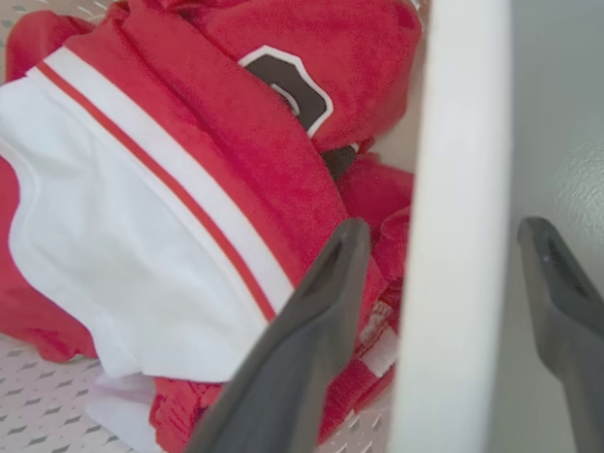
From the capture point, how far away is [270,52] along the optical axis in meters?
0.17

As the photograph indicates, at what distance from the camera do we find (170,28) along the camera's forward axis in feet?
0.58

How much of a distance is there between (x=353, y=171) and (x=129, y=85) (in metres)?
0.08

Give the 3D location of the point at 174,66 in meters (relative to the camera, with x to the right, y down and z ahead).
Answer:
(-0.042, -0.055, 0.174)

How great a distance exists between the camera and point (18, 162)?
20.9 centimetres

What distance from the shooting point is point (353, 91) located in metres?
0.17

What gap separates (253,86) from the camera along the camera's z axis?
0.17m

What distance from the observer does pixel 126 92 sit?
0.573ft

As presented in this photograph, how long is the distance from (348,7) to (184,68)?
0.06m

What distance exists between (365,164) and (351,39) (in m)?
0.05

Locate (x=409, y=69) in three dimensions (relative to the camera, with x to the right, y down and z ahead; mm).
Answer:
(40, -60, 174)

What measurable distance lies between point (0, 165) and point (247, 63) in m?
0.12

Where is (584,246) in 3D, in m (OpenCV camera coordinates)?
(0.122, 0.010, 0.186)

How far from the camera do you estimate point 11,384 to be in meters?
0.24

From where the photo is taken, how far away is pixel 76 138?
18.6 cm

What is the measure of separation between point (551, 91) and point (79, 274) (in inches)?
8.16

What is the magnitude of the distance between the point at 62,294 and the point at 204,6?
124 mm

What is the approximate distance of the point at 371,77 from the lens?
17.2 centimetres
